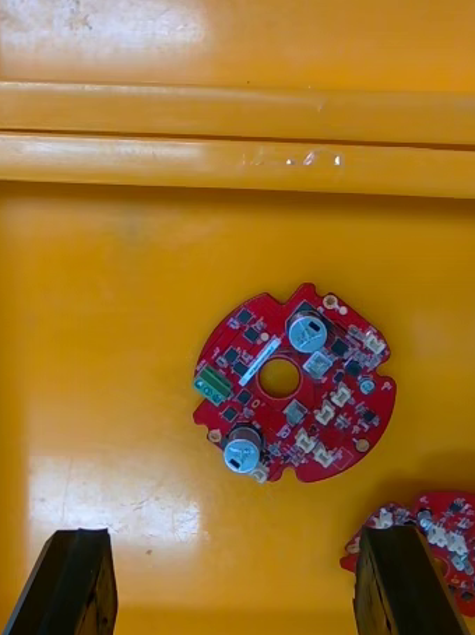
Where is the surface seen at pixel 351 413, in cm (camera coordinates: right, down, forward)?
(5.2, 4.4, 25.5)

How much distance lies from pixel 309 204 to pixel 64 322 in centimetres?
12.3

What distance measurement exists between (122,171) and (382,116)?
8.4 cm

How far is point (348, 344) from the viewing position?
248 millimetres

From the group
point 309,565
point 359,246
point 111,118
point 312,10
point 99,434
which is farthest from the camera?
point 309,565

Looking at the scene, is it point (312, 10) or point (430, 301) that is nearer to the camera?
point (312, 10)

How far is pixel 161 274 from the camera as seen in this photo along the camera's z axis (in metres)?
0.248

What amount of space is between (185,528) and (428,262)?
180 mm

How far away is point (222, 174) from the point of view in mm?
173

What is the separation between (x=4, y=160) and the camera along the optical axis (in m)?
0.170

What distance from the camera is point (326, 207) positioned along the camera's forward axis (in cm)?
24.0

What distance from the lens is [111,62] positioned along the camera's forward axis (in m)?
0.221

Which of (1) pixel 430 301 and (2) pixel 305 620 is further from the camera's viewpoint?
(2) pixel 305 620

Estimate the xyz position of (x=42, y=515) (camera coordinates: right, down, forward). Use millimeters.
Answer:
(-100, 101, 286)

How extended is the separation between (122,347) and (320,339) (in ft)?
0.302

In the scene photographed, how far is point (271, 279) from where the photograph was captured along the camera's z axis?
24.9 centimetres

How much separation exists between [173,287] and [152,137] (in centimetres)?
9.0

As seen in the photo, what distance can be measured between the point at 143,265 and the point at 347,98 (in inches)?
4.69

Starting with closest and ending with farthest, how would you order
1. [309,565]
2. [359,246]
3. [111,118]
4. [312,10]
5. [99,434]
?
[111,118], [312,10], [359,246], [99,434], [309,565]

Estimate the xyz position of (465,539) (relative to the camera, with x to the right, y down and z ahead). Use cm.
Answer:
(11.3, 10.9, 27.5)

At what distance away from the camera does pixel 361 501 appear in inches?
11.23

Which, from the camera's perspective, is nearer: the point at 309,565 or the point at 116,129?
the point at 116,129

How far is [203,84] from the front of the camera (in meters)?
0.224
